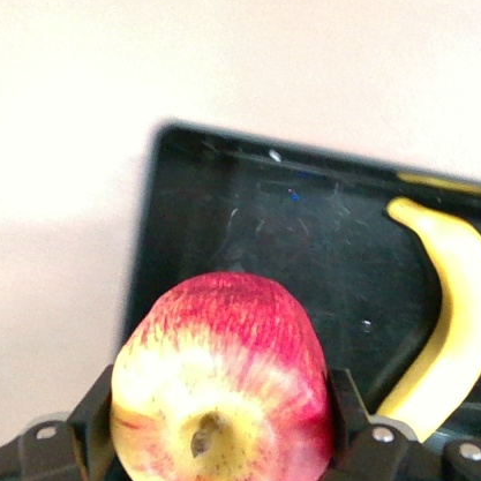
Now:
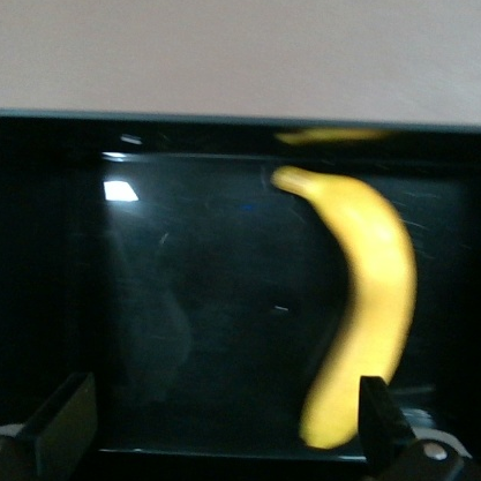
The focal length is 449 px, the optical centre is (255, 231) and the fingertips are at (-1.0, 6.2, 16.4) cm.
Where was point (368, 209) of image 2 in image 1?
[473, 252]
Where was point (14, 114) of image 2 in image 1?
[196, 127]
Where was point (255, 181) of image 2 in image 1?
[368, 206]
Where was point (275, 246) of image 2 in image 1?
[374, 266]
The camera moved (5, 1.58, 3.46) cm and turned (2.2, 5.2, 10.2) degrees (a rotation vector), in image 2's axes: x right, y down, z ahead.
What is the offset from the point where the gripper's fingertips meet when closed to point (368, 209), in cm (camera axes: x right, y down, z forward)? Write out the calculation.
In image 1: (473, 252)
Lens distortion: small
Corrected for the turn = (473, 252) rotated by (-2.2, -5.2, -10.2) degrees = (427, 234)
Parallax in x = 427 - 368 = 59 px
Pixels from centre = 427 - 255 = 172 px
Depth = (focal length * move right - pixels from centre * move ahead) / parallax = (449 * 5 - 172 * 3.46) / 59 = (2245 - 595.12) / 59 = 1649.88 / 59 = 28.0 cm
Right of the camera = (x - centre x) * depth / focal length = (368 - 255) * 28.0 / 449 = 7.0 cm
Down from the camera = (y - centre y) * depth / focal length = (209 - 231) * 28.0 / 449 = -1.4 cm
From the fingertips = (right, down, depth) - fingertips = (7.0, -1.4, 28.0) - (-1.0, 6.2, 16.4) = (8.0, -7.6, 11.6) cm
Between the fingers? no
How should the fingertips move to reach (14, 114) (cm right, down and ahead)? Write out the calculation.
In image 1: (196, 127)
Lens distortion: small
Corrected for the turn = (196, 127) rotated by (-2.2, -5.2, -10.2) degrees = (138, 159)
Parallax in x = 138 - 14 = 124 px
Pixels from centre = 138 - 255 = -117 px
Depth = (focal length * move right - pixels from centre * move ahead) / parallax = (449 * 5 - (-117) * 3.46) / 124 = (2245 - (-404.82)) / 124 = 2649.82 / 124 = 21.4 cm
Right of the camera ~ -11.7 cm
Down from the camera ~ -5.6 cm
From the fingertips = (right, down, depth) - fingertips = (-11.7, -5.6, 21.4) - (-1.0, 6.2, 16.4) = (-10.7, -11.8, 5.0) cm
Between the fingers? no
